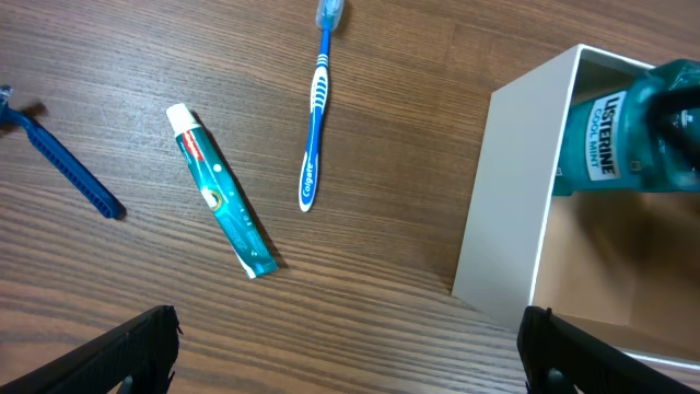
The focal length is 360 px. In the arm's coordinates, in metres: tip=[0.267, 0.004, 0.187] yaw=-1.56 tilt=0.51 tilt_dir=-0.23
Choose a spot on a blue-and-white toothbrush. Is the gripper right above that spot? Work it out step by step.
Blue-and-white toothbrush: at (319, 97)
Going straight down, the gripper lands at: (316, 249)
Gap right in the image ≈ 0.000 m
Gap up in the image ≈ 0.121 m
Image right, in the arm's axes = (cos(yaw), sin(yaw)) = (cos(-1.56), sin(-1.56)) = (0.011, -1.000)
Image up, in the arm's axes = (-sin(yaw), cos(yaw)) = (1.000, 0.011)
Move = gap right × image right + gap up × image up = 0.000 × (0.011, -1.000) + 0.121 × (1.000, 0.011) = (0.121, 0.001) m
Target = tip + move = (0.267, 0.004) + (0.121, 0.001) = (0.388, 0.005) m
Length of the move = √(0.121² + 0.001²) = 0.121 m
Lined up (within 0.02 m)? 0.121 ≥ 0.02, so no
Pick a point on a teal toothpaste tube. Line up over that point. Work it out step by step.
Teal toothpaste tube: at (220, 192)
Going straight down, the gripper lands at: (316, 249)
Gap right in the image ≈ -0.073 m
Gap up in the image ≈ 0.044 m
Image right, in the arm's axes = (cos(yaw), sin(yaw)) = (cos(-1.56), sin(-1.56)) = (0.011, -1.000)
Image up, in the arm's axes = (-sin(yaw), cos(yaw)) = (1.000, 0.011)
Move = gap right × image right + gap up × image up = -0.073 × (0.011, -1.000) + 0.044 × (1.000, 0.011) = (0.043, 0.073) m
Target = tip + move = (0.267, 0.004) + (0.043, 0.073) = (0.310, 0.077) m
Length of the move = √(0.043² + 0.073²) = 0.085 m
Lined up before moving (within 0.02 m)? 0.085 ≥ 0.02, so no
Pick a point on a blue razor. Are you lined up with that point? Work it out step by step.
Blue razor: at (42, 140)
Going straight down, the gripper lands at: (316, 249)
Gap right in the image ≈ -0.201 m
Gap up in the image ≈ 0.079 m
Image right, in the arm's axes = (cos(yaw), sin(yaw)) = (cos(-1.56), sin(-1.56)) = (0.011, -1.000)
Image up, in the arm's axes = (-sin(yaw), cos(yaw)) = (1.000, 0.011)
Move = gap right × image right + gap up × image up = -0.201 × (0.011, -1.000) + 0.079 × (1.000, 0.011) = (0.077, 0.202) m
Target = tip + move = (0.267, 0.004) + (0.077, 0.202) = (0.344, 0.206) m
Length of the move = √(0.077² + 0.202²) = 0.216 m
Lined up (within 0.02 m)? 0.216 ≥ 0.02, so no
